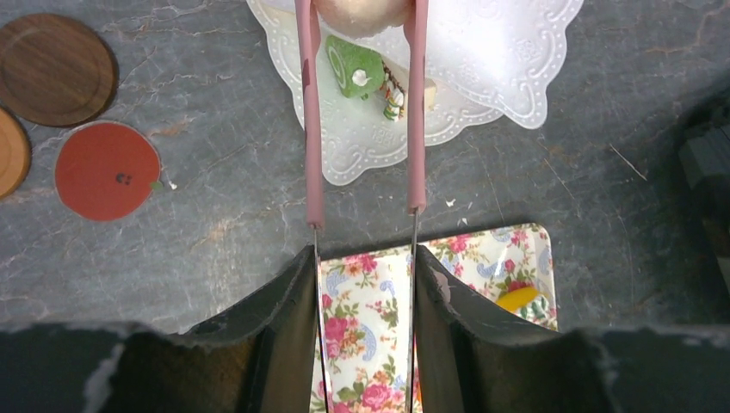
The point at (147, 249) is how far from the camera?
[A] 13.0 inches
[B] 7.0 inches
A
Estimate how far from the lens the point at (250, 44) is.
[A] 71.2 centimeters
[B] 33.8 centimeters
B
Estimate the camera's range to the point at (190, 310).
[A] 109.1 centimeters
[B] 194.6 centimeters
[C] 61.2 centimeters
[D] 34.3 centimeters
D
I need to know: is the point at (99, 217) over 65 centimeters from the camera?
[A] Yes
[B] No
B
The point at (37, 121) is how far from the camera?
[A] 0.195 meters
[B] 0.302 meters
B
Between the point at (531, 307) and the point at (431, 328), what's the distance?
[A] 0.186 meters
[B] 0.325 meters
B
